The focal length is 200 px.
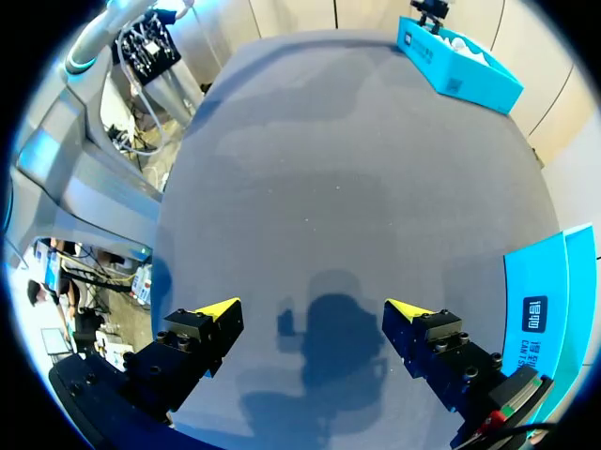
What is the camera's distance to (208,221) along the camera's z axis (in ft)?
0.967

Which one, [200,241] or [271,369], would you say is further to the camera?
[200,241]

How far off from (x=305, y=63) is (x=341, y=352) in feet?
2.201

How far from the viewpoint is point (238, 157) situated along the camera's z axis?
32.5 cm

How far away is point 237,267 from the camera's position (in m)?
0.267

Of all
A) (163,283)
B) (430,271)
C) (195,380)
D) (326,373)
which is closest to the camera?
(195,380)

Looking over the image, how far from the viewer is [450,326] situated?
6.5 centimetres

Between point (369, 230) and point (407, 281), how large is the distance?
0.088 meters

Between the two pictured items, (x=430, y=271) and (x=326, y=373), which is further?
(x=430, y=271)

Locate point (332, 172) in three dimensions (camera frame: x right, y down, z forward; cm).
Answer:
(3.0, -9.0, 29.4)

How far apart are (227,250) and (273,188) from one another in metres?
0.118

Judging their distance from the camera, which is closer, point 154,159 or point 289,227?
point 289,227

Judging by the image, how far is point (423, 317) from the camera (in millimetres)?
78

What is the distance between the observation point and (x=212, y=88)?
0.436 m

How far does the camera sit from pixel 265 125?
0.343 m

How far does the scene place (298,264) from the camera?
0.850 ft

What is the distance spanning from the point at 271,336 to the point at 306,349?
50mm

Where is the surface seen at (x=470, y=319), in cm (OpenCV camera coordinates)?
(23.6, 13.3, 20.3)

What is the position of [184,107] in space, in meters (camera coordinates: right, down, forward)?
(-1.035, -0.993, 1.103)

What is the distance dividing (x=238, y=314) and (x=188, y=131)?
48.9 centimetres

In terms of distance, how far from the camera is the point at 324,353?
22.1 cm

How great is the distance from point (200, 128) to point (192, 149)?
0.068m

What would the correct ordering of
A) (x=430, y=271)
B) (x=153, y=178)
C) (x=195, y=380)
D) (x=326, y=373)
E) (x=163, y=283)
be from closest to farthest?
(x=195, y=380) → (x=326, y=373) → (x=430, y=271) → (x=163, y=283) → (x=153, y=178)
